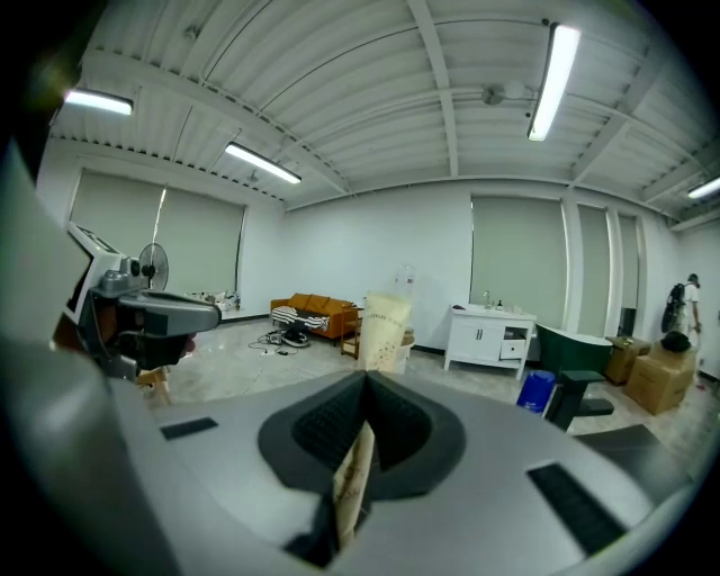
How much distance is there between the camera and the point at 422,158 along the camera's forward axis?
7.098ft

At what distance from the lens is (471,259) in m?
2.323

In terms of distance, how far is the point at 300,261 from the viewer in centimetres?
385.3

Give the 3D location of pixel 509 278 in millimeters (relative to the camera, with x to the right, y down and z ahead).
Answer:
(2163, -113, 2084)

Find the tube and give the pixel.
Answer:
(383, 331)

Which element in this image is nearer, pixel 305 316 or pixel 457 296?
pixel 457 296

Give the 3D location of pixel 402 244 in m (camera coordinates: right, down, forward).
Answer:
(0.643, -0.701, 2.793)

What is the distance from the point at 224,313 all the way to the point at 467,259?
4.748 m

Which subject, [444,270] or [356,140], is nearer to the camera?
[356,140]

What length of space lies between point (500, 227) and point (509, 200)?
1.676ft

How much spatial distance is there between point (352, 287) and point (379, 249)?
0.882m

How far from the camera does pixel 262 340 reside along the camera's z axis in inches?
100.86

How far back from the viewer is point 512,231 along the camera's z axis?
2.043m

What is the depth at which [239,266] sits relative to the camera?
3.399 meters

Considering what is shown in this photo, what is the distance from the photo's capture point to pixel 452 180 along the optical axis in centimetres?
239.1

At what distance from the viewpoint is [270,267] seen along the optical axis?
12.925 ft

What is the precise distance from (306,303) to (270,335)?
1.109 metres

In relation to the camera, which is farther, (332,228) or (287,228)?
(287,228)
